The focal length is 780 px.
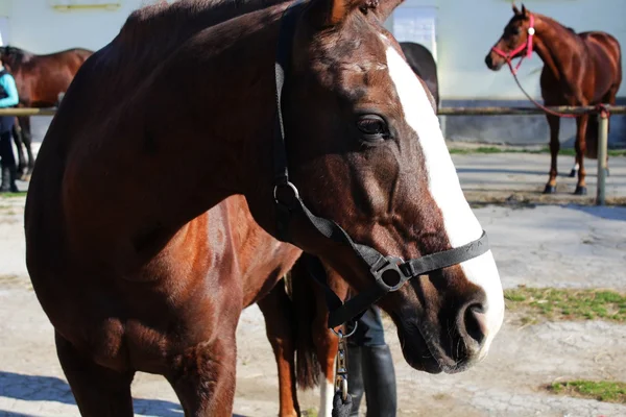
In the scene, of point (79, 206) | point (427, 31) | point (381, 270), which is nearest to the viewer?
point (381, 270)

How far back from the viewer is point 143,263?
2025mm

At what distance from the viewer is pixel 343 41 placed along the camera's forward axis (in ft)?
5.41

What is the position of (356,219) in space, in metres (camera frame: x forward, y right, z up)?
(1.65, 0.09, -0.02)

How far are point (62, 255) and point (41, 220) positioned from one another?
0.51ft

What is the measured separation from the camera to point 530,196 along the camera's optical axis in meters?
8.89

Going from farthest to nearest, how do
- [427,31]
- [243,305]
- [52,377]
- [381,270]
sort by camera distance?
1. [427,31]
2. [52,377]
3. [243,305]
4. [381,270]

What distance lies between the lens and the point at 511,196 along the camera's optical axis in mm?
8812

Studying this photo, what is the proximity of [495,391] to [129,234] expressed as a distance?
2.40 meters

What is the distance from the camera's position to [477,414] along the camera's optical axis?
11.7 feet

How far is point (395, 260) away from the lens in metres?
1.62

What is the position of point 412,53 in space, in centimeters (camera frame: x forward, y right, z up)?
(938, 120, 186)

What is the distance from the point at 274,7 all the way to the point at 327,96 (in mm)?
323

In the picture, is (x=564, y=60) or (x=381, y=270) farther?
(x=564, y=60)

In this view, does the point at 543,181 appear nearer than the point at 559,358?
No

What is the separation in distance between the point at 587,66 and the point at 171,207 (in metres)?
8.62

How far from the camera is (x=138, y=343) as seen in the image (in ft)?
6.93

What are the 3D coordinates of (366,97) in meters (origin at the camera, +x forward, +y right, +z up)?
(1.61, 0.11, 0.23)

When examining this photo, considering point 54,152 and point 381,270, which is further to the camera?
point 54,152

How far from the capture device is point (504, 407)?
11.9ft

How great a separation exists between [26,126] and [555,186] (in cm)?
747

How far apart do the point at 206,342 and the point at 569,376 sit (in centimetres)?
242

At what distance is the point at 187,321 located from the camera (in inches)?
83.4
